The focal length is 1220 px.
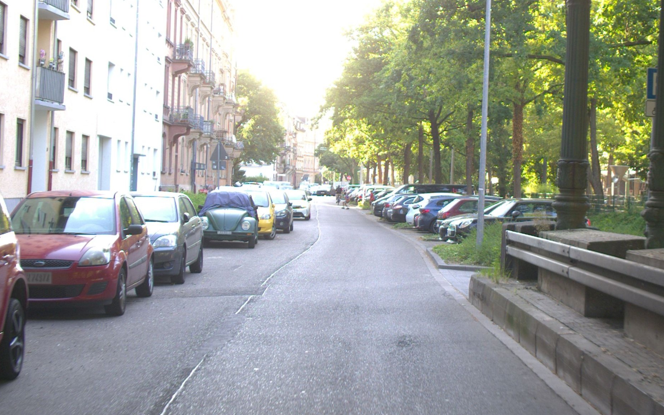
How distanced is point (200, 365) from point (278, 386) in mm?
1430

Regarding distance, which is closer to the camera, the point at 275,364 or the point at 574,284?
the point at 275,364

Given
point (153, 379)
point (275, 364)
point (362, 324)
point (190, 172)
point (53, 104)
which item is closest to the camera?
point (153, 379)

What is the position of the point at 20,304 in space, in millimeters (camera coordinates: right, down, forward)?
(-2459, 761, 9653)

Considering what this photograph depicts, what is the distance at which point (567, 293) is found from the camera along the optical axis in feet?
41.3

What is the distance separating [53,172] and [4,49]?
7.23m

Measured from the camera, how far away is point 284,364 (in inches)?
420

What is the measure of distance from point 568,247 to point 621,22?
20.2 metres

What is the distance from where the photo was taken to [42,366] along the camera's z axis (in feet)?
34.4

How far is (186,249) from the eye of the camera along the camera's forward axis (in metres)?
19.0

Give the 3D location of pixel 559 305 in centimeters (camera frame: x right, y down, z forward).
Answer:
(233, 100, 1255)

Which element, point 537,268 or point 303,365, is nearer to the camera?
point 303,365

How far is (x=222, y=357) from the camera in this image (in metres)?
11.2

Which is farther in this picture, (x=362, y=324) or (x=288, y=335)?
(x=362, y=324)

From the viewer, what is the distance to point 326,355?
37.2ft

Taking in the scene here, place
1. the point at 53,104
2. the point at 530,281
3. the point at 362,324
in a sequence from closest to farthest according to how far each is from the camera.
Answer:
1. the point at 362,324
2. the point at 530,281
3. the point at 53,104

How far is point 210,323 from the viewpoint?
14008mm

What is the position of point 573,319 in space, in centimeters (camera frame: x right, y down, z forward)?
(227, 105, 1148)

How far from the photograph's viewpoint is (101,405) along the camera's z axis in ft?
28.3

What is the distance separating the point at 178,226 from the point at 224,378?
395 inches

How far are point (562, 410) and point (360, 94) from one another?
182ft

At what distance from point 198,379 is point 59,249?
461 cm

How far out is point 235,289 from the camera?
18806 millimetres
